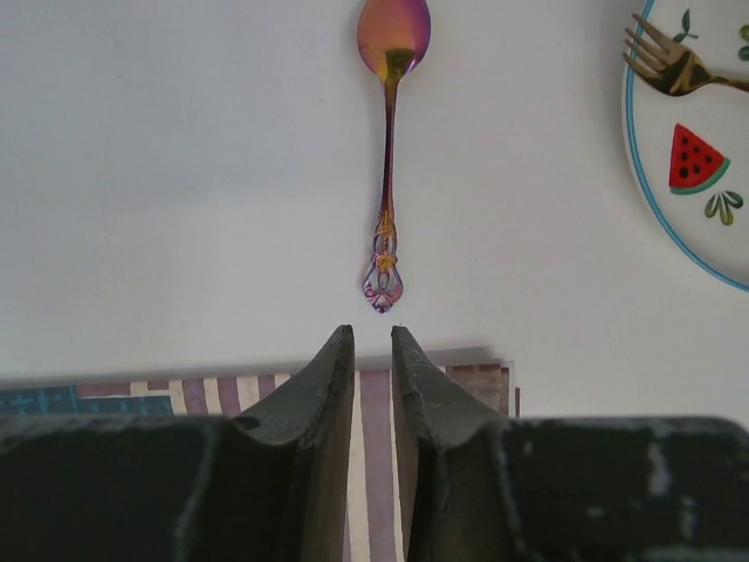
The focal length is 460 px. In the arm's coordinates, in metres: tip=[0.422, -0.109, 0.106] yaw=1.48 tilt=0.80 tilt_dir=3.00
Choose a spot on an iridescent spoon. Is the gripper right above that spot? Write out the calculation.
Iridescent spoon: pixel (393, 32)
Where the gripper would land: (363, 304)
Offset right in the image ≈ 0.014 m
Offset up in the image ≈ 0.130 m
Image right, in the arm's axes = (cos(yaw), sin(yaw)) = (cos(1.48), sin(1.48)) = (0.091, 0.996)
Image up, in the arm's axes = (-sin(yaw), cos(yaw)) = (-0.996, 0.091)
Move = offset right × image right + offset up × image up = 0.014 × (0.091, 0.996) + 0.130 × (-0.996, 0.091) = (-0.128, 0.026) m
Target = tip + move = (0.422, -0.109) + (-0.128, 0.026) = (0.294, -0.083) m
Distance to move = √((-0.128)² + 0.026²) = 0.131 m
Lined up (within 0.02 m)? 0.131 ≥ 0.02, so no
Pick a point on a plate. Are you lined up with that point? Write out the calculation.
Plate: pixel (687, 143)
Where the gripper would land: (363, 304)
Offset right in the image ≈ 0.168 m
Offset up in the image ≈ 0.083 m
Image right, in the arm's axes = (cos(yaw), sin(yaw)) = (cos(1.48), sin(1.48)) = (0.091, 0.996)
Image up, in the arm's axes = (-sin(yaw), cos(yaw)) = (-0.996, 0.091)
Move = offset right × image right + offset up × image up = 0.168 × (0.091, 0.996) + 0.083 × (-0.996, 0.091) = (-0.067, 0.175) m
Target = tip + move = (0.422, -0.109) + (-0.067, 0.175) = (0.355, 0.066) m
Distance to move = √((-0.067)² + 0.175²) = 0.187 m
Lined up (within 0.02 m)? 0.187 ≥ 0.02, so no
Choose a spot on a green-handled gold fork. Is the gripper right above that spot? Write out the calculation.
Green-handled gold fork: pixel (667, 64)
Where the gripper would land: (363, 304)
Offset right in the image ≈ 0.156 m
Offset up in the image ≈ 0.122 m
Image right, in the arm's axes = (cos(yaw), sin(yaw)) = (cos(1.48), sin(1.48)) = (0.091, 0.996)
Image up, in the arm's axes = (-sin(yaw), cos(yaw)) = (-0.996, 0.091)
Move = offset right × image right + offset up × image up = 0.156 × (0.091, 0.996) + 0.122 × (-0.996, 0.091) = (-0.107, 0.166) m
Target = tip + move = (0.422, -0.109) + (-0.107, 0.166) = (0.315, 0.057) m
Distance to move = √((-0.107)² + 0.166²) = 0.197 m
Lined up (within 0.02 m)? 0.197 ≥ 0.02, so no
